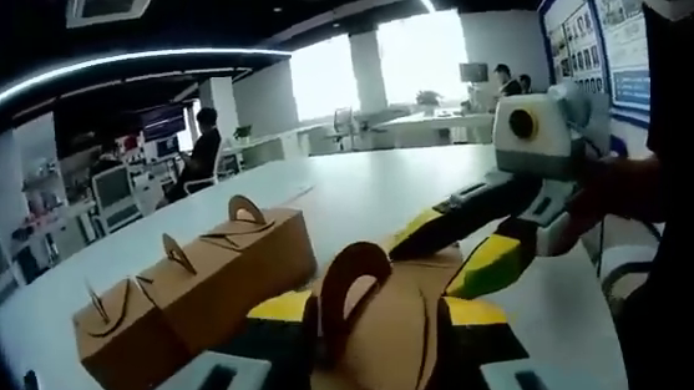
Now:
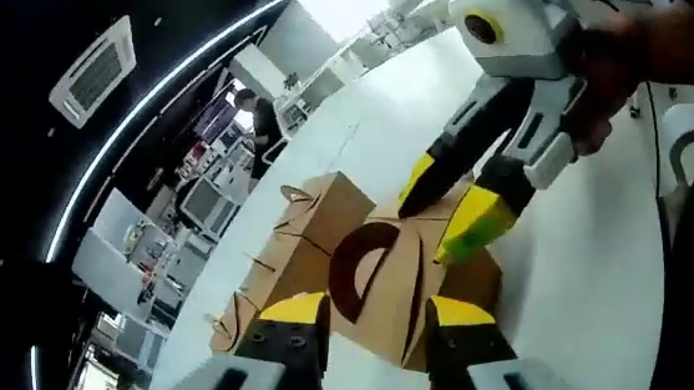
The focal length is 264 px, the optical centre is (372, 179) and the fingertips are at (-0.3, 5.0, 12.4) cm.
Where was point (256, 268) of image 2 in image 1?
[169, 265]
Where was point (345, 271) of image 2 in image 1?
[341, 281]
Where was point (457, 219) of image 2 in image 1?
[478, 257]
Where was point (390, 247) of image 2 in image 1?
[383, 281]
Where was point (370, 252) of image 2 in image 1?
[365, 276]
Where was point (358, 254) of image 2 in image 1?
[356, 271]
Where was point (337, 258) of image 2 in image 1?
[334, 266]
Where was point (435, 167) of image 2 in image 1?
[441, 221]
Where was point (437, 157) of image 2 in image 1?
[447, 213]
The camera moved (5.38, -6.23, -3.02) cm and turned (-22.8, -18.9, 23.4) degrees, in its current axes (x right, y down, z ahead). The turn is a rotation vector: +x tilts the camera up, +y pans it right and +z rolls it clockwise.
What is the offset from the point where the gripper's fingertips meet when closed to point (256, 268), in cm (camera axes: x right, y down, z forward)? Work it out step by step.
In image 1: (169, 265)
Lens distortion: too large to triangulate
Depth ≈ 29.7 cm
Right of the camera ≈ -14.7 cm
Down from the camera ≈ 11.2 cm
Offset = (right, down, depth) - fingertips = (-14.7, 11.2, 29.7) - (-0.3, 5.0, 12.4) = (-14.4, 6.2, 17.3) cm
Between the fingers? no
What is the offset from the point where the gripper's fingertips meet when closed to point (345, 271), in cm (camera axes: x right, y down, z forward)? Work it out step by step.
In image 1: (341, 281)
Lens distortion: small
With the camera's turn undone = (341, 281) rotated by (22.8, 18.9, -23.4) degrees = (448, 161)
Disparity in y = 161 - 271 = -110 px
Pixels from centre = 161 - 179 = -18 px
Depth = (focal length × move down - pixels from centre × move ahead) / disparity = (264 × (-6.23) - (-18) × (-3.02)) / (-110) = (-1644.72 - 54.36) / (-110) = -1699.08 / (-110) = 15.4 cm
Right of the camera ≈ -1.6 cm
Down from the camera ≈ 5.6 cm
Offset = (right, down, depth) - fingertips = (-1.6, 5.6, 15.4) - (-0.3, 5.0, 12.4) = (-1.3, 0.6, 3.0) cm
Between the fingers? no
